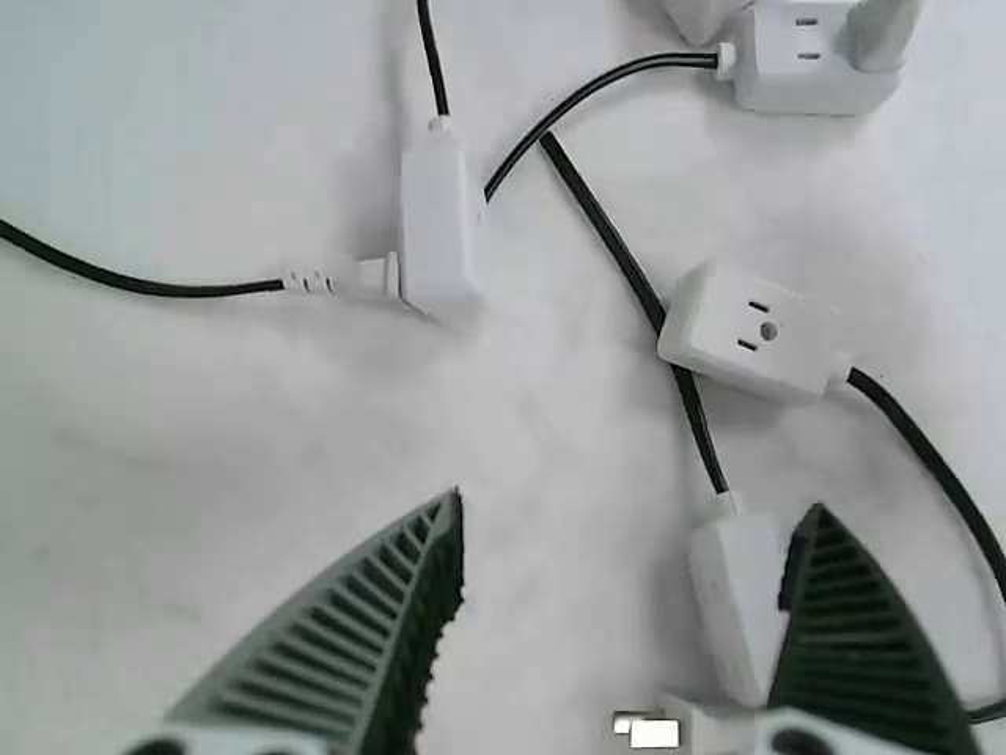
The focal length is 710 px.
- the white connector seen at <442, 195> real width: 23 millimeters.
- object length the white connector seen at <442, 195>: 61 millimeters.
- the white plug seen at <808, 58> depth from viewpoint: 223 millimeters.
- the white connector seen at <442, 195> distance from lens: 199 millimeters.
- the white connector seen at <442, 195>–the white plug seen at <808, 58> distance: 125 millimeters.
